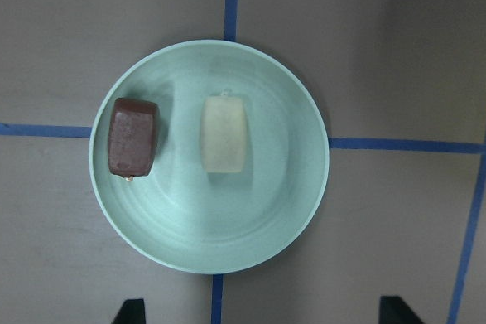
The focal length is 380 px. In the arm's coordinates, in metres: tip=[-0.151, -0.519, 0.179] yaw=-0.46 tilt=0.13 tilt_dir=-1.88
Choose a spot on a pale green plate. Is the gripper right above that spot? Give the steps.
Pale green plate: pixel (197, 221)
Where the gripper would land: (239, 184)
Offset right in the image ≈ -0.039 m
Offset up in the image ≈ -0.035 m
Image right, in the arm's axes = (cos(yaw), sin(yaw)) = (cos(-0.46), sin(-0.46)) = (0.896, -0.444)
Image up, in the arm's axes = (-sin(yaw), cos(yaw)) = (0.444, 0.896)
Move = offset right × image right + offset up × image up = -0.039 × (0.896, -0.444) + (-0.035) × (0.444, 0.896) = (-0.050, -0.014) m
Goal = tip + move = (-0.151, -0.519) + (-0.050, -0.014) = (-0.201, -0.533) m
Distance to move = √((-0.050)² + (-0.014)²) = 0.052 m
Lined up (within 0.02 m)? 0.052 ≥ 0.02, so no
